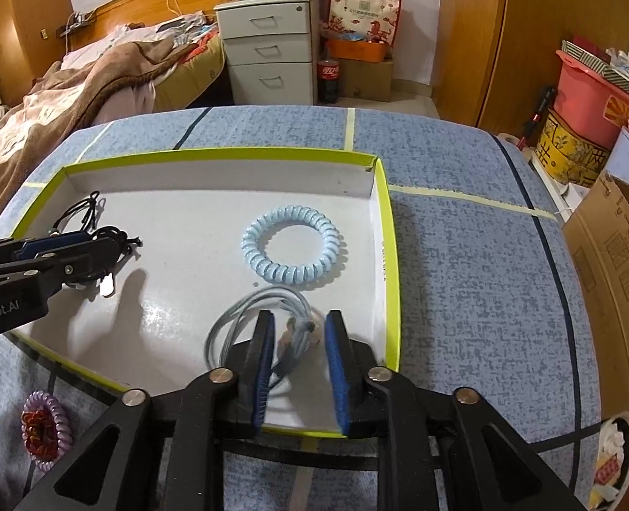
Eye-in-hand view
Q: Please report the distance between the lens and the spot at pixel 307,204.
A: approx. 182 millimetres
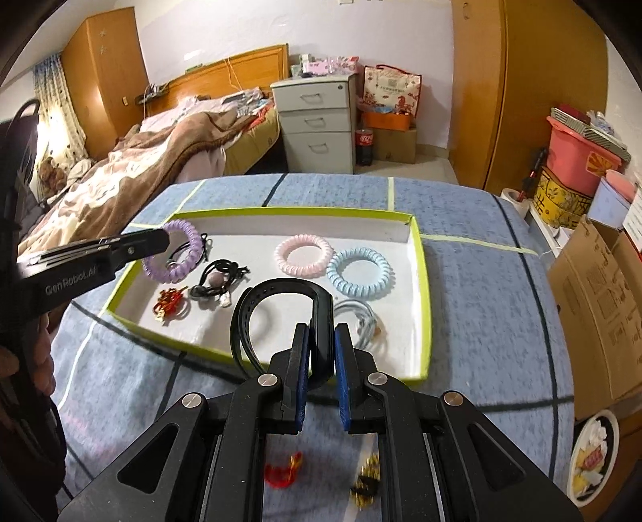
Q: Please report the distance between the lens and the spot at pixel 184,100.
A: approx. 1407 millimetres
